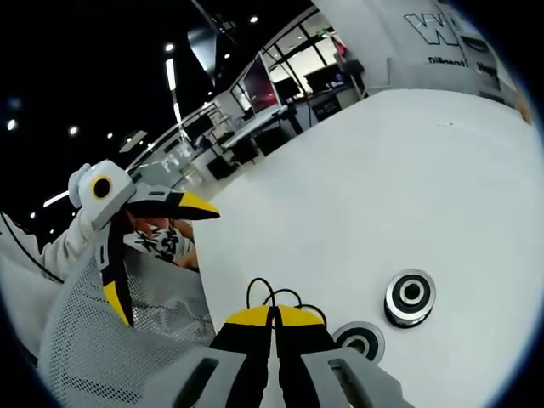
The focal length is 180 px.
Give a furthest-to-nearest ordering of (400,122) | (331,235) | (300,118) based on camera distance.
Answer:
(300,118)
(400,122)
(331,235)

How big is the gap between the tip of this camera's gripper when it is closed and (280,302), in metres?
0.048

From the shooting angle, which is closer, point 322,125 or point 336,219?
point 336,219

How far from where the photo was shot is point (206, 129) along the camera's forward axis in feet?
9.560

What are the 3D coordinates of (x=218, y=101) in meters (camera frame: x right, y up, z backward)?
(-1.526, 3.188, -4.046)

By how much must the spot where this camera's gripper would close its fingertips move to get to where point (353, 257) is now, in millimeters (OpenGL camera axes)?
(74, 22, -39)

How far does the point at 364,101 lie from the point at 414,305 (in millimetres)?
866

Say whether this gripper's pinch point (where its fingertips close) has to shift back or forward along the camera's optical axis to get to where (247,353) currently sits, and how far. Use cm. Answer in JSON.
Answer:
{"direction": "back", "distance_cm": 7.1}

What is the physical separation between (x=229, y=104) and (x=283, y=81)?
2753mm

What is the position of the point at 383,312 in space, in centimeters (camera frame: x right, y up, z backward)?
(8.7, -7.5, -11.0)

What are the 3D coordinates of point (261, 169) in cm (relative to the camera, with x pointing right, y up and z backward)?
(-3.7, 13.5, -49.5)

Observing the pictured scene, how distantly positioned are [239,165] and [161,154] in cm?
273.4

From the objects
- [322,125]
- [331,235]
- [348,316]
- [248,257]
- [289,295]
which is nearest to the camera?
[348,316]

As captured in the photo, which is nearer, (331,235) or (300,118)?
(331,235)

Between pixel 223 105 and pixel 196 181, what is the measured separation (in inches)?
89.31

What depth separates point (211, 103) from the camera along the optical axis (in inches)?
158.41

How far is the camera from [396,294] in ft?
0.327

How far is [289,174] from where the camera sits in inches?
14.80

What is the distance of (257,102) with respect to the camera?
681mm

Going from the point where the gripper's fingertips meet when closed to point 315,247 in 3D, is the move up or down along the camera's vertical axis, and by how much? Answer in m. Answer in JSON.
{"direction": "up", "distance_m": 0.027}

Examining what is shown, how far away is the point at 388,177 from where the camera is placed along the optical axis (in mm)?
218

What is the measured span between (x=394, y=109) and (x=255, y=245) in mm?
596

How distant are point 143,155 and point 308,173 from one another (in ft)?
18.218

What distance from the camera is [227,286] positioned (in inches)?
8.63

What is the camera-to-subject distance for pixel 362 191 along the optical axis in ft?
0.738

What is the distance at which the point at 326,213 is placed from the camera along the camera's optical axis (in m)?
0.230

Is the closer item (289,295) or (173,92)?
(289,295)
